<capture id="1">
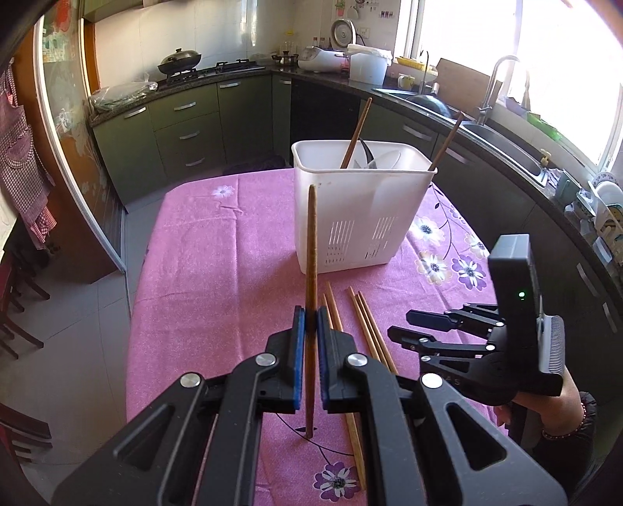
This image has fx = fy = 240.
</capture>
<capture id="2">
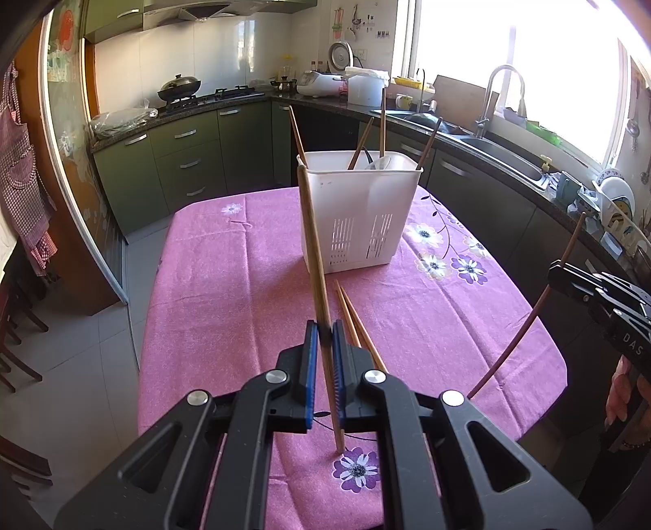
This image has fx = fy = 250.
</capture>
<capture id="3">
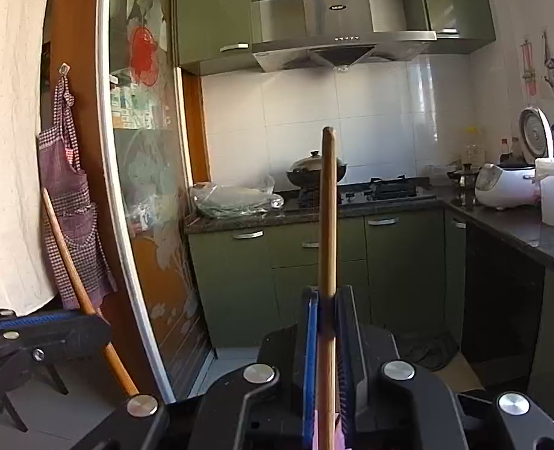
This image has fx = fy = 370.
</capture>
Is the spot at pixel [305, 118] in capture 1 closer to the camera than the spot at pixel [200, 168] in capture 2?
yes
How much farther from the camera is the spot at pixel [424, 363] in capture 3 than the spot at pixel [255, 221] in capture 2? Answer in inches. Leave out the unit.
47.3
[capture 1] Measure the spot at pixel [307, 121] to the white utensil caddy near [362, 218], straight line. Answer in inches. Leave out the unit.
49.8
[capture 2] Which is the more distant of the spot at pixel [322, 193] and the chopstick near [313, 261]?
spot at pixel [322, 193]
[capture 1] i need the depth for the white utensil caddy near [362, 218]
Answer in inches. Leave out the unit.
9.5
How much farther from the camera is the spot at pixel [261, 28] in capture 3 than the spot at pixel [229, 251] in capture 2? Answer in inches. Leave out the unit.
66.3
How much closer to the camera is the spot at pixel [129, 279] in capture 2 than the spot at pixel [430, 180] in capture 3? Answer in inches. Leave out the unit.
32.9
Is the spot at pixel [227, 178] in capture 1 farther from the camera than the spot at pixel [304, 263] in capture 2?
yes
